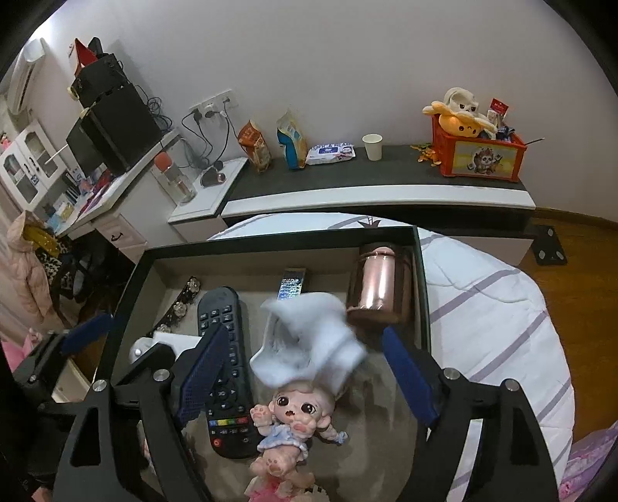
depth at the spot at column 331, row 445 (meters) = 0.129
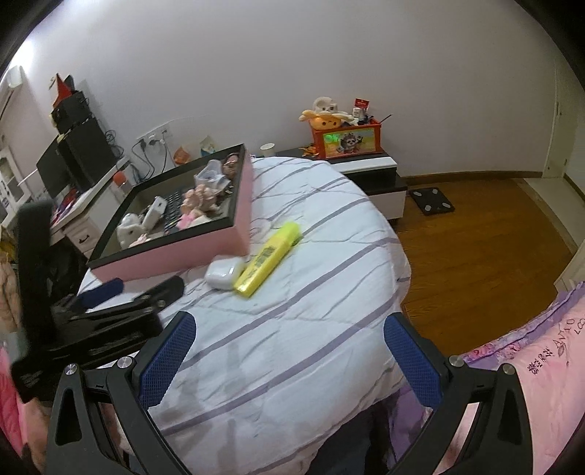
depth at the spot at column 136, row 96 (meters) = 0.827
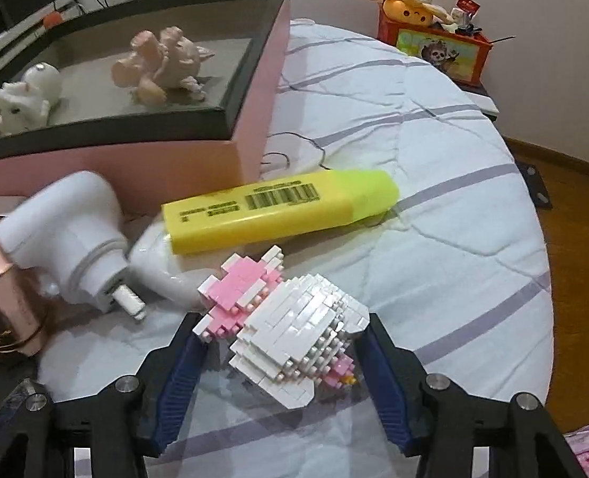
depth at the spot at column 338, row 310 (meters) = 0.097
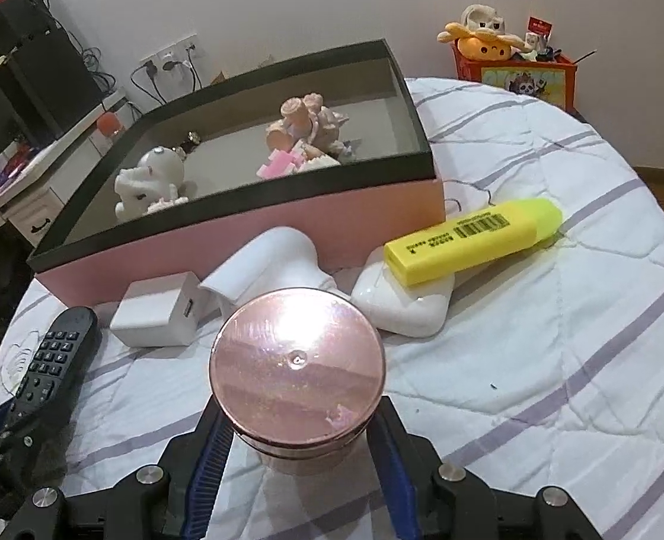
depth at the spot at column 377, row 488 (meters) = 0.111
